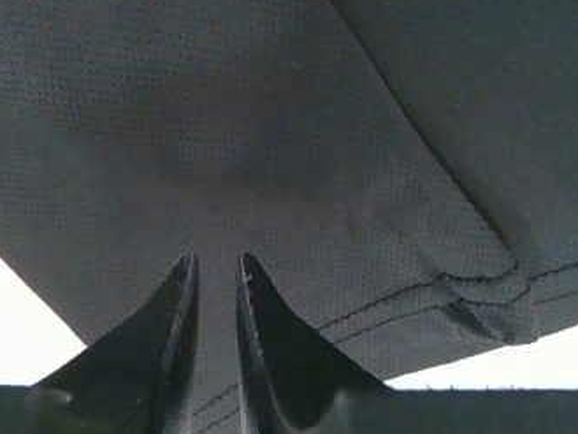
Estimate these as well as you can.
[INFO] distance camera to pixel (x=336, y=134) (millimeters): 151
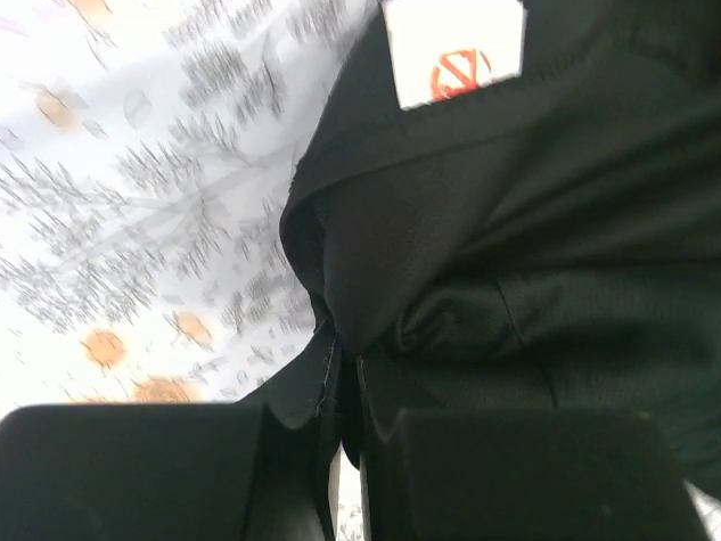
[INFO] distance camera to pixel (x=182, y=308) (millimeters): 196
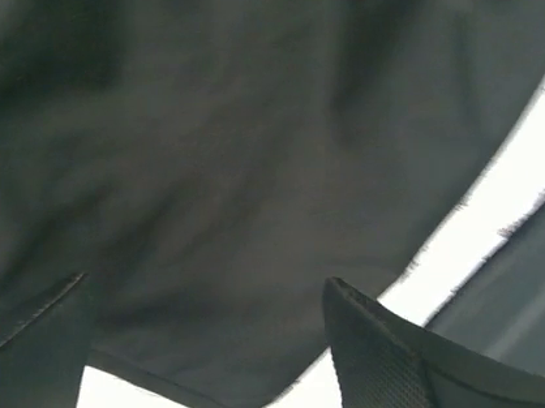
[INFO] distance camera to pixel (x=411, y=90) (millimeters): 225
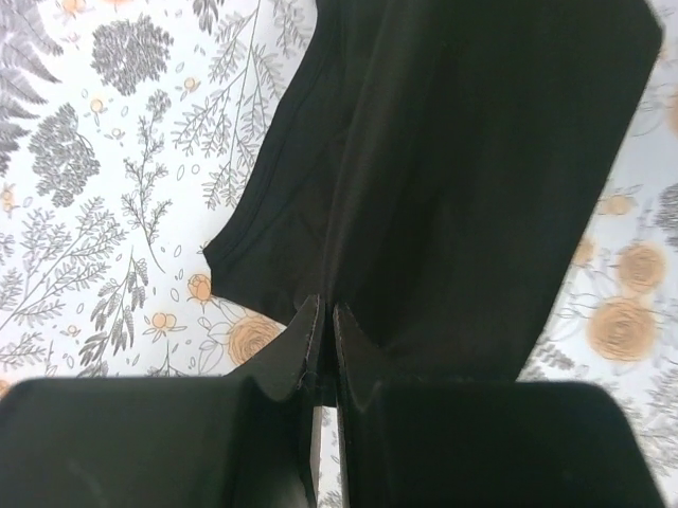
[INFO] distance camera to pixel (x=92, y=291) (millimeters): 298
